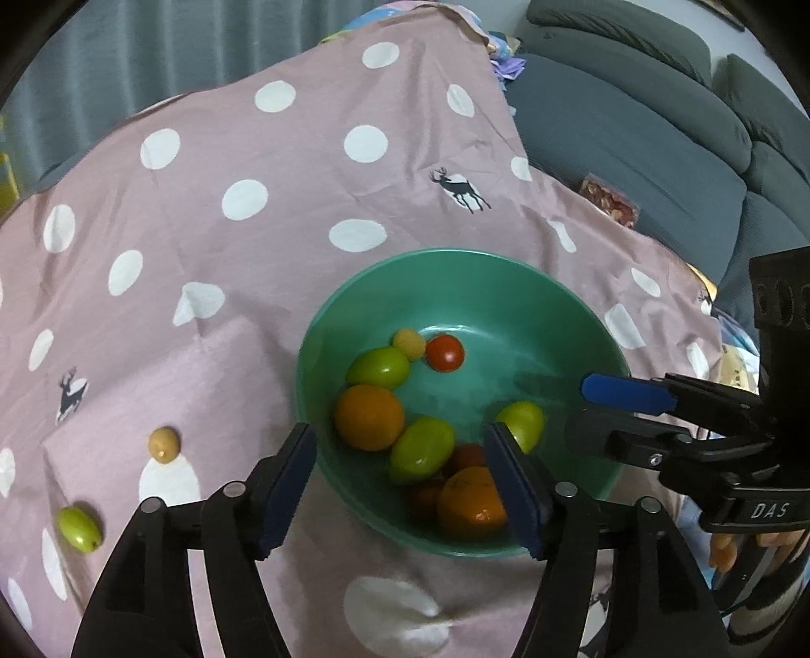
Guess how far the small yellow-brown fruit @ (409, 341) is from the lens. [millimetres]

244 mm

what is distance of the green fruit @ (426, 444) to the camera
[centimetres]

18.4 cm

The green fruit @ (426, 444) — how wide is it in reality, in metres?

0.032 m

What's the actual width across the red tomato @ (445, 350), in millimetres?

31 mm

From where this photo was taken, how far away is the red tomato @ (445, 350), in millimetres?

239 mm

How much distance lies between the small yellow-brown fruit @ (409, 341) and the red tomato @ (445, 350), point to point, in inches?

1.2 in

